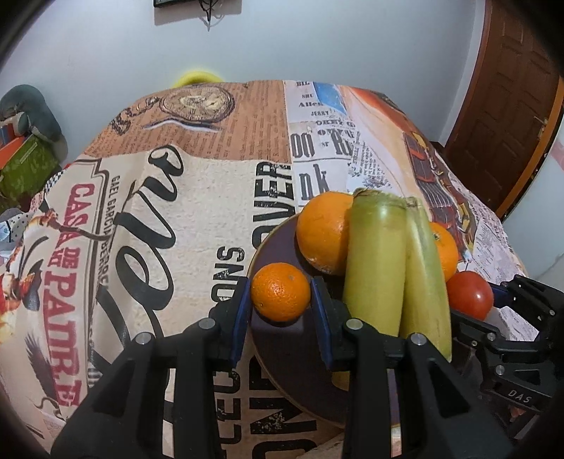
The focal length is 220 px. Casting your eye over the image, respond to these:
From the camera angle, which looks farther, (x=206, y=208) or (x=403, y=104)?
(x=403, y=104)

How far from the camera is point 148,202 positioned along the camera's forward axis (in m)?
0.17

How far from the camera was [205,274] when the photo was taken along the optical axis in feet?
0.51

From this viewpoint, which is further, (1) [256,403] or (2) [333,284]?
(2) [333,284]

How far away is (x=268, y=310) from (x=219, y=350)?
0.133 feet

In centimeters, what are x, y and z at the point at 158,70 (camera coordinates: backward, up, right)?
(-71.2, 75.7, -60.2)

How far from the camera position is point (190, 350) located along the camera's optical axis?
0.06 metres

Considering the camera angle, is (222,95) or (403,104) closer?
(222,95)

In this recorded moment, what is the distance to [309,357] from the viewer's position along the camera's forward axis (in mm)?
113

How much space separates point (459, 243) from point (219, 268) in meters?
0.26

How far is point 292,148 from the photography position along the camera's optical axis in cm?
27.6

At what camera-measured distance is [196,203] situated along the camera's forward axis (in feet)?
0.66

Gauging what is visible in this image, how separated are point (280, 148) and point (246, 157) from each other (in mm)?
51

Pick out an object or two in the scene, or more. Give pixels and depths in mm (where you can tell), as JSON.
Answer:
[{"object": "brown door", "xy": [510, 123]}, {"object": "dark brown plate", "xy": [289, 357], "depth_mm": 109}, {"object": "red tomato", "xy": [471, 294]}, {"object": "small orange", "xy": [280, 293], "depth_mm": 104}, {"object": "newspaper-print cloth", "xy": [158, 211], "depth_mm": 179}]

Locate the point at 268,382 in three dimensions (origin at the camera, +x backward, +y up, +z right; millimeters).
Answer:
(-111, -98, -9)

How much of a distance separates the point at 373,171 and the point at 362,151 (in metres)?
0.04

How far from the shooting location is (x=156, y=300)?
5.35 inches

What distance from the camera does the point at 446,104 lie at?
1.28 m
